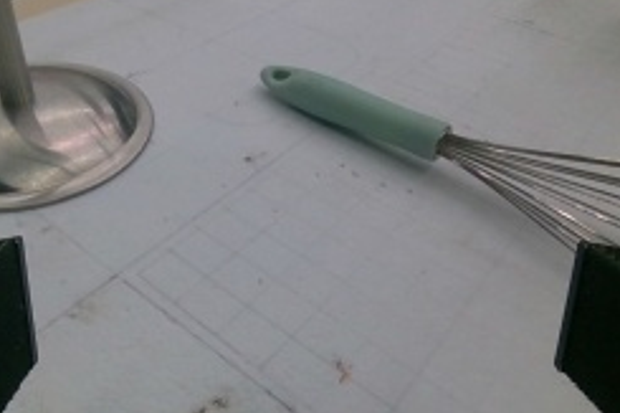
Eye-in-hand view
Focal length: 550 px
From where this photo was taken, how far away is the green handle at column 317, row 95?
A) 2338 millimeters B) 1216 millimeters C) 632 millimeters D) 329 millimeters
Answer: D) 329 millimeters
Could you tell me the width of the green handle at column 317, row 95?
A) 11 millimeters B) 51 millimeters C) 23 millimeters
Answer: C) 23 millimeters
